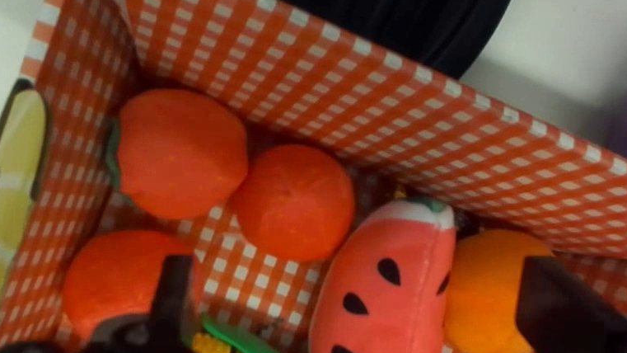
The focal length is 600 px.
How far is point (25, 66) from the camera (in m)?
0.174
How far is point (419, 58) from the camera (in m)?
0.267
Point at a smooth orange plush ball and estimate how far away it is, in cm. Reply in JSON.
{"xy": [482, 331], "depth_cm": 25.4}
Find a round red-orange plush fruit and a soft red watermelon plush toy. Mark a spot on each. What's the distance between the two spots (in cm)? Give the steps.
Round red-orange plush fruit: at (295, 197), depth ≈ 23.5 cm
Soft red watermelon plush toy: at (376, 333), depth ≈ 23.8 cm
Gap across the image ≈ 6.2 cm
Depth gap = 23.8 − 23.5 = 0.3 cm
Distance = √(gap across the image² + depth gap²) = √(6.2² + 0.3²) = 6.2 cm
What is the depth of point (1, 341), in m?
0.204
